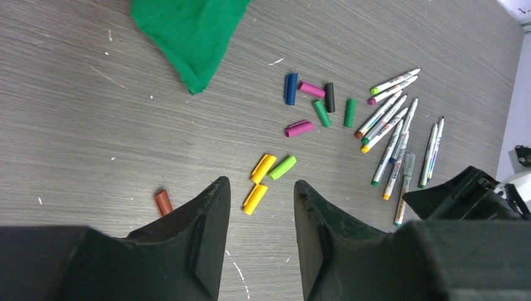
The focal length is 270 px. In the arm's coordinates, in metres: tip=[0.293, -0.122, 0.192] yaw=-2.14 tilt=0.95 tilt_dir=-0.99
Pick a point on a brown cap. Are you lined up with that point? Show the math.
Brown cap: at (161, 197)
Going straight down, the gripper lands at: (184, 163)
Error right in the image: about -0.026 m
Error up in the image: about -0.035 m
Image right, in the arm's axes = (cos(yaw), sin(yaw)) = (cos(-2.14), sin(-2.14)) = (-0.539, -0.842)
Image up, in the arm's axes = (-sin(yaw), cos(yaw)) = (0.842, -0.539)
Move = error right * image right + error up * image up = -0.026 * (-0.539, -0.842) + (-0.035) * (0.842, -0.539) = (-0.015, 0.041) m
New position = tip + move = (0.293, -0.122) + (-0.015, 0.041) = (0.278, -0.081) m
Length of the move = sqrt((-0.015)^2 + 0.041^2) = 0.044 m
Lined up (within 0.02 m)? 0.044 >= 0.02, so no
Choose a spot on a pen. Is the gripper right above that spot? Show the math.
Pen: at (410, 158)
Going straight down, the gripper lands at: (184, 163)
Error right in the image: about 0.407 m
Error up in the image: about -0.005 m
Image right, in the arm's axes = (cos(yaw), sin(yaw)) = (cos(-2.14), sin(-2.14)) = (-0.539, -0.842)
Image up, in the arm's axes = (-sin(yaw), cos(yaw)) = (0.842, -0.539)
Move = error right * image right + error up * image up = 0.407 * (-0.539, -0.842) + (-0.005) * (0.842, -0.539) = (-0.224, -0.340) m
New position = tip + move = (0.293, -0.122) + (-0.224, -0.340) = (0.069, -0.462) m
Length of the move = sqrt((-0.224)^2 + (-0.340)^2) = 0.407 m
Lined up (within 0.02 m)? 0.407 >= 0.02, so no
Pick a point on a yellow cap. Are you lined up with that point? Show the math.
Yellow cap: at (255, 197)
Going straight down, the gripper lands at: (184, 163)
Error right in the image: about 0.085 m
Error up in the image: about -0.044 m
Image right, in the arm's axes = (cos(yaw), sin(yaw)) = (cos(-2.14), sin(-2.14)) = (-0.539, -0.842)
Image up, in the arm's axes = (-sin(yaw), cos(yaw)) = (0.842, -0.539)
Move = error right * image right + error up * image up = 0.085 * (-0.539, -0.842) + (-0.044) * (0.842, -0.539) = (-0.083, -0.048) m
New position = tip + move = (0.293, -0.122) + (-0.083, -0.048) = (0.210, -0.170) m
Length of the move = sqrt((-0.083)^2 + (-0.048)^2) = 0.096 m
Lined up (within 0.02 m)? 0.096 >= 0.02, so no
